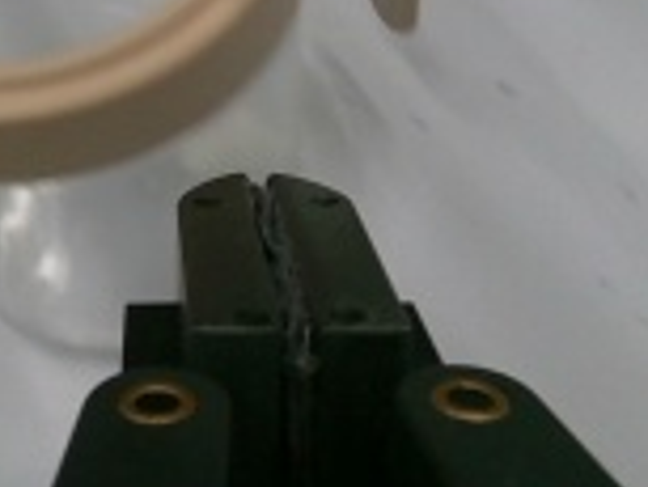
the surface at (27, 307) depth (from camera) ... 18.6 cm
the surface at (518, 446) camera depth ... 6.9 cm
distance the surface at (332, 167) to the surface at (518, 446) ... 14.8 cm
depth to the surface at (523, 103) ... 22.0 cm
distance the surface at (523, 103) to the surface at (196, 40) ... 12.5 cm
